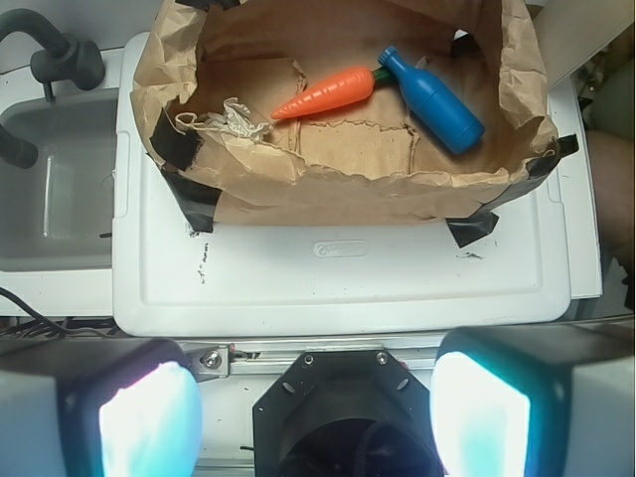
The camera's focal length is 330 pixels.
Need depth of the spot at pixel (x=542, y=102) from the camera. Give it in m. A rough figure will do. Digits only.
0.19

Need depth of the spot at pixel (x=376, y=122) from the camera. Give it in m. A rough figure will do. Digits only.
0.30

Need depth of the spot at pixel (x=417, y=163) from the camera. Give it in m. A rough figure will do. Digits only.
0.29

